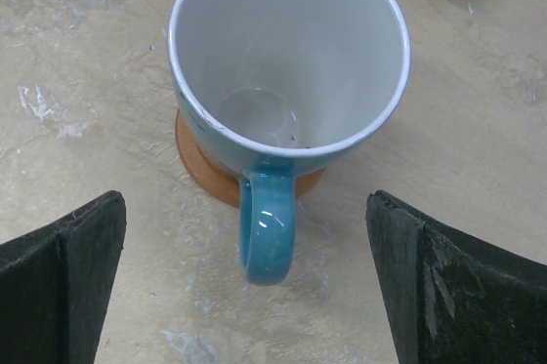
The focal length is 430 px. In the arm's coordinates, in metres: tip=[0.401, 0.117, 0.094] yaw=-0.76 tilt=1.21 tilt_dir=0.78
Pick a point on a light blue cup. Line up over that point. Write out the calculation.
Light blue cup: pixel (289, 36)
Spot straight below the gripper: (245, 199)
Gap right in the image ≈ 0.020 m
Gap up in the image ≈ 0.078 m
Image right, in the arm's axes = (cos(yaw), sin(yaw)) = (cos(-0.76), sin(-0.76)) = (0.725, -0.689)
Image up, in the arm's axes = (-sin(yaw), cos(yaw)) = (0.689, 0.725)
Move = gap right × image right + gap up × image up = 0.020 × (0.725, -0.689) + 0.078 × (0.689, 0.725) = (0.068, 0.043) m
Goal = tip + move = (0.401, 0.117) + (0.068, 0.043) = (0.469, 0.160) m
Distance to move = √(0.068² + 0.043²) = 0.080 m
Lined up already (within 0.02 m)? 0.080 ≥ 0.02, so no
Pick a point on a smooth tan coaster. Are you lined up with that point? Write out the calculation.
Smooth tan coaster: pixel (217, 182)
Spot straight below the gripper: (245, 199)
Gap right in the image ≈ -0.009 m
Gap up in the image ≈ 0.025 m
Image right, in the arm's axes = (cos(yaw), sin(yaw)) = (cos(-0.76), sin(-0.76)) = (0.725, -0.689)
Image up, in the arm's axes = (-sin(yaw), cos(yaw)) = (0.689, 0.725)
Move = gap right × image right + gap up × image up = -0.009 × (0.725, -0.689) + 0.025 × (0.689, 0.725) = (0.011, 0.024) m
Goal = tip + move = (0.401, 0.117) + (0.011, 0.024) = (0.412, 0.141) m
Distance to move = √(0.011² + 0.024²) = 0.026 m
Lined up (within 0.02 m)? 0.026 ≥ 0.02, so no
